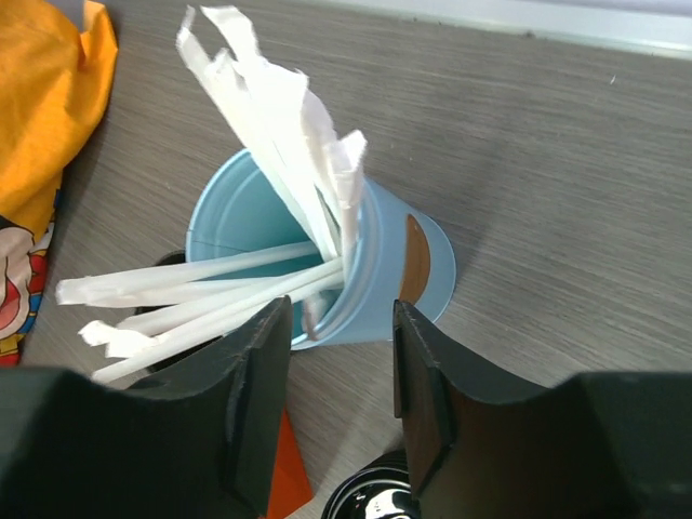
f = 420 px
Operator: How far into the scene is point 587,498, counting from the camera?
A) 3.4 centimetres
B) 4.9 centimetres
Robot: A
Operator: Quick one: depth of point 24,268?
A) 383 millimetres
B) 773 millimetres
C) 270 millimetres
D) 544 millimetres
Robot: D
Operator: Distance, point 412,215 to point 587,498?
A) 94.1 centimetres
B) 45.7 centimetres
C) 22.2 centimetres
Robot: C
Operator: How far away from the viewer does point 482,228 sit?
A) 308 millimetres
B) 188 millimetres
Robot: A
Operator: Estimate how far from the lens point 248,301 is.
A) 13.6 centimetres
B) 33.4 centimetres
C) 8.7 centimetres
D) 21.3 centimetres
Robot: D
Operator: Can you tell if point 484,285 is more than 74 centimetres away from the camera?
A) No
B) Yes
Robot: A
